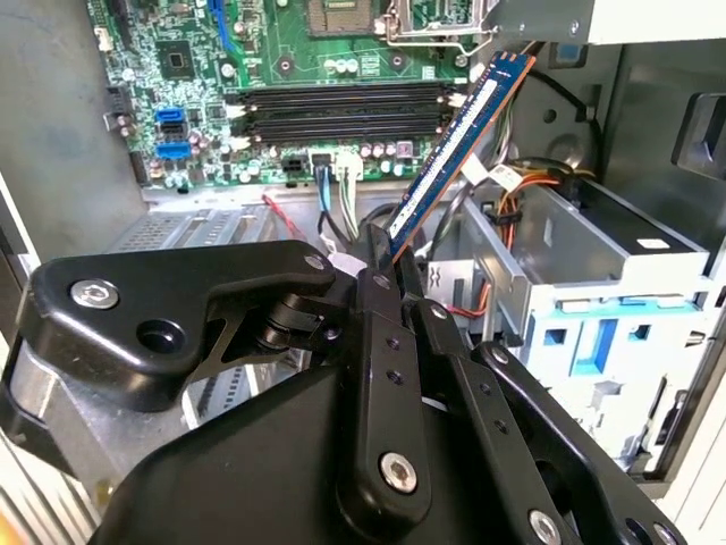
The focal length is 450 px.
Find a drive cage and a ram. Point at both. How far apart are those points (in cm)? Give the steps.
Drive cage: pixel (567, 262), depth ≈ 27.9 cm
Ram: pixel (455, 142), depth ≈ 14.4 cm
Offset across the image ≈ 10.5 cm
Depth offset = 27.9 - 14.4 = 13.5 cm
Total distance = sqrt(offset across the image^2 + depth offset^2) = sqrt(10.5^2 + 13.5^2) = 17.1 cm
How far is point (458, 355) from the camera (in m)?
0.102
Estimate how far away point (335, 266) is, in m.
0.128
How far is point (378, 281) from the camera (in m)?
0.125
